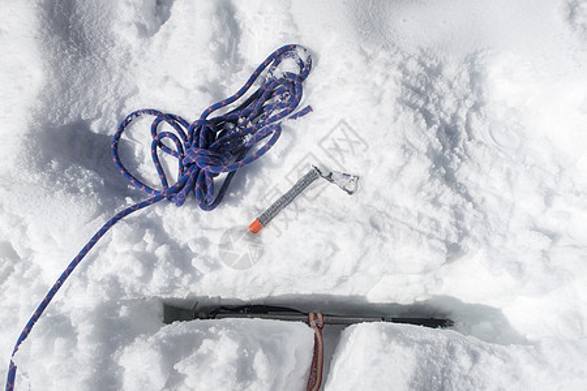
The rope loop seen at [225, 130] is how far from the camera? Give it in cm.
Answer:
approximately 89.8 cm
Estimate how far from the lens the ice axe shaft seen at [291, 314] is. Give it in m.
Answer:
approximately 0.874 m
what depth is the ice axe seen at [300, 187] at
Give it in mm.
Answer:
approximately 848 mm
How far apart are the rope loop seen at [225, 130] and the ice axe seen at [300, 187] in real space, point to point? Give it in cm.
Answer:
approximately 17.9 cm
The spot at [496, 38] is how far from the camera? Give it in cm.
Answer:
approximately 92.4 cm
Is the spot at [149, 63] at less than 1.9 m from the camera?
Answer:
yes
